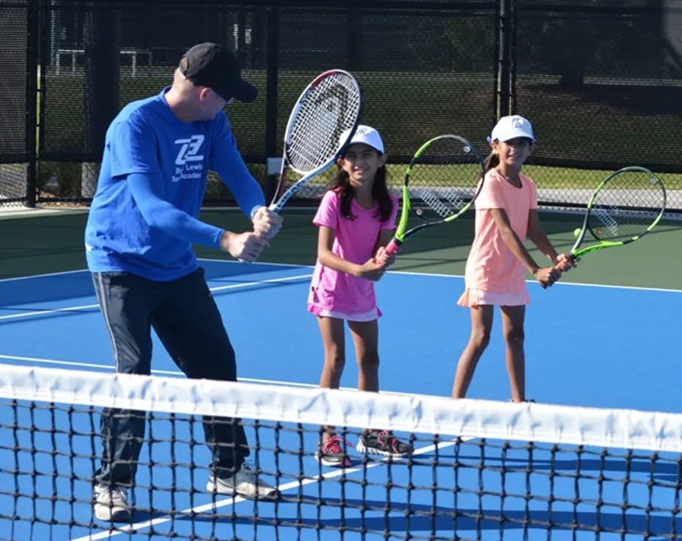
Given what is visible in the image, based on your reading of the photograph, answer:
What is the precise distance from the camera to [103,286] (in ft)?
24.4

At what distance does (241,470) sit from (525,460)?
142cm

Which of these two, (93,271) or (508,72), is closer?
(93,271)

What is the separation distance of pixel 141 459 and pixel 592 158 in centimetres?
1322

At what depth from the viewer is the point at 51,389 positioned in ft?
19.8

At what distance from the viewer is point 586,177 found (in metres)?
25.2

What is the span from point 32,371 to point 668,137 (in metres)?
15.3

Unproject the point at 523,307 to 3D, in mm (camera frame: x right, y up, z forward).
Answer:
(841, -171, 9334)

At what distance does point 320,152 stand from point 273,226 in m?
1.46

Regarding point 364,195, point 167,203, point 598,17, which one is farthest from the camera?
point 598,17

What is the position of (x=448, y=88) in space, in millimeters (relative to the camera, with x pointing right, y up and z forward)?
(1141, 1927, 21466)

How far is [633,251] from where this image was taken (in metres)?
18.1

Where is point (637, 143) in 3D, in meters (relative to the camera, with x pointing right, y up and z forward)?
(3.06, 1.31, 20.94)

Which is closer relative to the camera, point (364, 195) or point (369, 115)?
point (364, 195)

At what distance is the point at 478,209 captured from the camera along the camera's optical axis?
30.2ft

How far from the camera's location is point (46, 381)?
603 centimetres

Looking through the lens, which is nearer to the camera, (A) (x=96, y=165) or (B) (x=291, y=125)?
(B) (x=291, y=125)

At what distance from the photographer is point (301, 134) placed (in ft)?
26.1

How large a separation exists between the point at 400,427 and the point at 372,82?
15972 mm

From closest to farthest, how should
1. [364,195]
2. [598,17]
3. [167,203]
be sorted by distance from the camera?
[167,203], [364,195], [598,17]

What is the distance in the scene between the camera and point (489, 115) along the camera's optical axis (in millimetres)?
21531

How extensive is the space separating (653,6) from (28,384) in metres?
15.6

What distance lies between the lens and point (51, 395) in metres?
6.02
